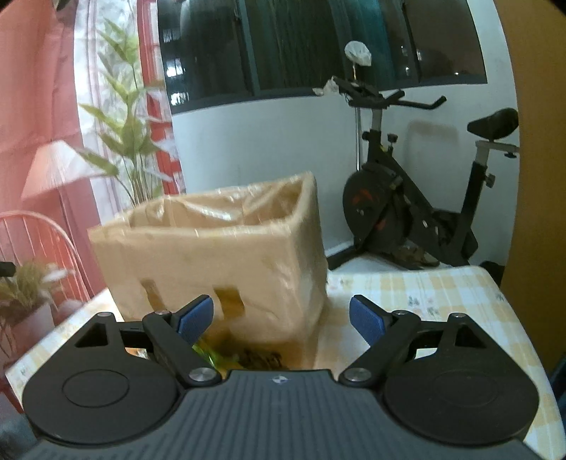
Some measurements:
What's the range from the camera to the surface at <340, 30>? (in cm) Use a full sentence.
The z-distance from the camera to the surface at <340, 30> is 147cm.
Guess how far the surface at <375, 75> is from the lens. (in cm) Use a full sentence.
In this image, the depth of the surface at <375, 75> is roughly 148cm.
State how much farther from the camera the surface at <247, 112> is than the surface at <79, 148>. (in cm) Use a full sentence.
The surface at <247, 112> sits deeper in the scene than the surface at <79, 148>, by 74cm.
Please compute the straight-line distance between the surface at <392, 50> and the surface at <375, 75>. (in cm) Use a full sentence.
Going straight from the surface at <392, 50> to the surface at <375, 75> covers 24cm.
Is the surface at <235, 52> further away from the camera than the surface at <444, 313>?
yes
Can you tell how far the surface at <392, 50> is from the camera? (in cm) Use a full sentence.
By my estimate, the surface at <392, 50> is 133cm from the camera.
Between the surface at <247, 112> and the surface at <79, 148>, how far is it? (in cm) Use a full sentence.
The straight-line distance between the surface at <79, 148> and the surface at <247, 112> is 93cm.
